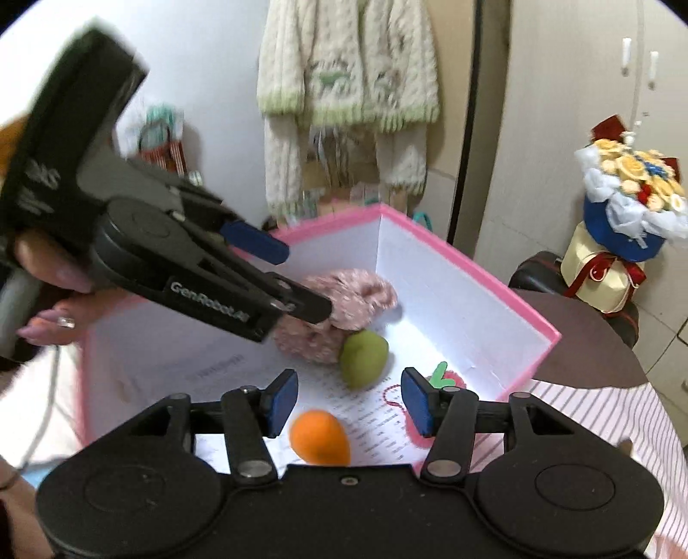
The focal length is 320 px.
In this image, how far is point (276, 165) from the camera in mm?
882

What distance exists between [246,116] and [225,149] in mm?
180

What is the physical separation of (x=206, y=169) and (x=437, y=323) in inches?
53.56

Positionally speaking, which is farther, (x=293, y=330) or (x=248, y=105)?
(x=248, y=105)

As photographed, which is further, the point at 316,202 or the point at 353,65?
the point at 316,202

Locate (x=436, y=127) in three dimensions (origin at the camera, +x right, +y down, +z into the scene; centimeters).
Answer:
(31.0, -62.5, 97.9)

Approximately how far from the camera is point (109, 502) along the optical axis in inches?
1.45

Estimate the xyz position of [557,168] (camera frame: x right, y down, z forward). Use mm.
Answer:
(540, -352, 647)

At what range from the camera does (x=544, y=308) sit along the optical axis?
367 millimetres

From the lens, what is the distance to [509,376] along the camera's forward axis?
23.0 centimetres

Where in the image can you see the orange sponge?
(319, 436)

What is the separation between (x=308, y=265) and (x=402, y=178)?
937 mm

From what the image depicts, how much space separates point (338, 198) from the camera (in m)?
1.13

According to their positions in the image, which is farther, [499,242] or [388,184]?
[388,184]

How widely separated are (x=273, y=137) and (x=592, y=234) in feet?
2.78

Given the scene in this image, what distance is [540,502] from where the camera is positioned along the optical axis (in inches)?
1.61

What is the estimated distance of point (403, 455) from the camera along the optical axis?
23.1 centimetres

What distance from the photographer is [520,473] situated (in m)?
0.05
